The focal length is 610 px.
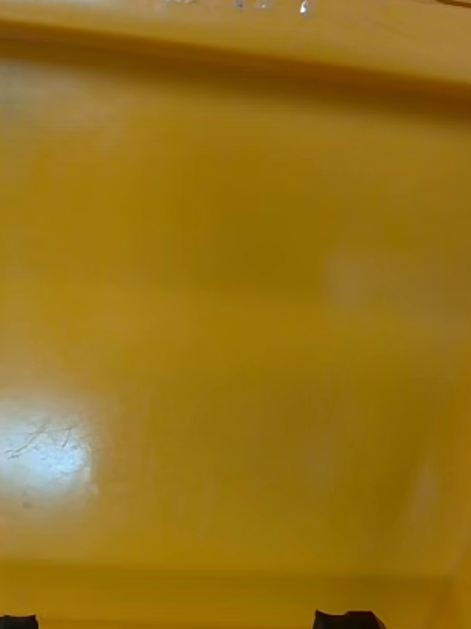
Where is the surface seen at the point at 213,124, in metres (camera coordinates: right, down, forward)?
(-0.008, -0.063, 0.205)

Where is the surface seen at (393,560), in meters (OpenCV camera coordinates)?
(0.078, 0.123, 0.302)

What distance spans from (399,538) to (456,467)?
0.047 m

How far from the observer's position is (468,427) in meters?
0.273

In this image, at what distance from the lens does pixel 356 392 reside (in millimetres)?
258

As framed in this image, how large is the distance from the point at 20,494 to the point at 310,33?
21.5cm

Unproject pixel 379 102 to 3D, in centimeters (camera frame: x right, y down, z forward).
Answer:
(4.8, -7.0, 21.0)

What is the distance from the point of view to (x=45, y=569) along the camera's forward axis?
276 mm

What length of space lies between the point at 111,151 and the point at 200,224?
0.130 ft

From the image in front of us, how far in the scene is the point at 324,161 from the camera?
8.50 inches

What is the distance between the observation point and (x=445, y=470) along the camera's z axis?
0.282 m

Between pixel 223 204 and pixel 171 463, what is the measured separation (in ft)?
0.377

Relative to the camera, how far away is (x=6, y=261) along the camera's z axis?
0.701ft

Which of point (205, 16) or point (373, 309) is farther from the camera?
point (373, 309)

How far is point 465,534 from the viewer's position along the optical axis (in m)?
0.300

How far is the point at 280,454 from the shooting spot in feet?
0.873

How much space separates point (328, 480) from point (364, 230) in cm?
11.6

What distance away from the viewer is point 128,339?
0.764 feet

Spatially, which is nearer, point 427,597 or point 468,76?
point 468,76

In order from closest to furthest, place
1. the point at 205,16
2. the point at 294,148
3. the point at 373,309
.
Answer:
the point at 205,16
the point at 294,148
the point at 373,309

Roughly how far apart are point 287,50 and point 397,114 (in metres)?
0.084

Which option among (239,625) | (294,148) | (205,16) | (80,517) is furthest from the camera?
(239,625)

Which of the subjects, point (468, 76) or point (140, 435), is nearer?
point (468, 76)
